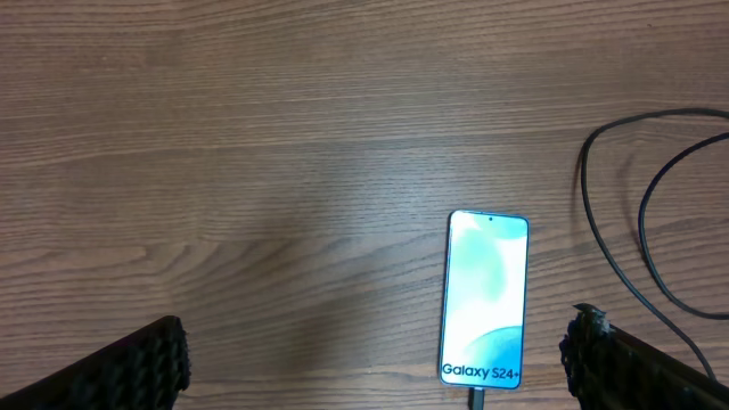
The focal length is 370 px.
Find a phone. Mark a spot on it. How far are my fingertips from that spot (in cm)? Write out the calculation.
Where the fingertips would meet: pixel (361, 336), depth ≈ 9.5 cm
Phone: pixel (484, 297), depth ≈ 34.1 cm
Ahead = object depth - fingertip depth = 34.1 - 9.5 = 24.6 cm
Right of the fingertips ≈ 11.1 cm
Down from the fingertips ≈ 5.1 cm
Distance = √(ahead² + right² + down²) = √(24.6² + 11.1² + 5.1²) = 27.5 cm
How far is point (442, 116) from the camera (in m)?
0.366
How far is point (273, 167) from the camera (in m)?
0.353
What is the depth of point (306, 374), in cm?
33.5
